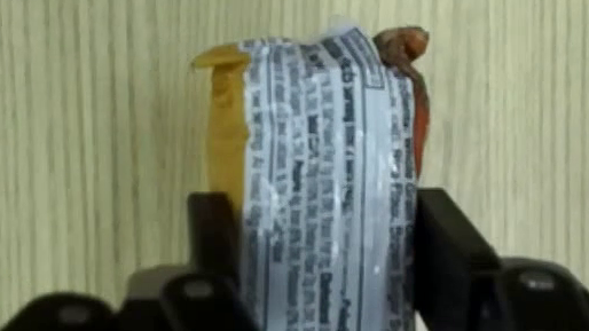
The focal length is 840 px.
Has pixel (470, 205) got more than 200 millimeters of space between it and the camera? (Y/N)
Answer: Y.
How far does the camera sit from pixel (146, 171)? Use mm. Roughly is fine. Reply in plain English.
Answer: I'd say 237 millimeters.
How far off is pixel (474, 108) from whoever took this picture? Use mm. Roughly is fine. Reply in plain English.
Answer: It's about 253 millimeters away.
distance from pixel (135, 144) to pixel (473, 86)? Use mm. Roughly is fine. Reply in plain English.
Answer: My estimate is 99 millimeters.
Depth estimate for pixel (135, 144), please. Use mm. Roughly is fine. Reply in plain English.
Answer: 236 millimeters or so.
How far off is pixel (473, 86) from whoever took this picture? Use mm. Roughly is fine. Reply in plain English.
Answer: Estimated at 253 millimeters.
